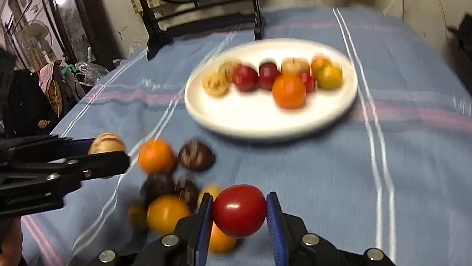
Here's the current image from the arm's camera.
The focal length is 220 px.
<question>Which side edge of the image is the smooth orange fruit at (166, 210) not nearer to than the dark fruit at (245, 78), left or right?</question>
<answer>right</answer>
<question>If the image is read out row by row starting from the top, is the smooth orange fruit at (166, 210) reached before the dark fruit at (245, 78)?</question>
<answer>no</answer>
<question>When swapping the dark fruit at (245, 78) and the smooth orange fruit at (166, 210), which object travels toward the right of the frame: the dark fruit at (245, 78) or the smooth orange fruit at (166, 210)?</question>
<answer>the smooth orange fruit</answer>
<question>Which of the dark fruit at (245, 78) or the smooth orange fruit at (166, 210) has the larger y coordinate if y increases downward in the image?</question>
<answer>the smooth orange fruit</answer>
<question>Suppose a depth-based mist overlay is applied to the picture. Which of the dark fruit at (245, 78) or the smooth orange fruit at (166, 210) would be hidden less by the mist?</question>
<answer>the smooth orange fruit</answer>
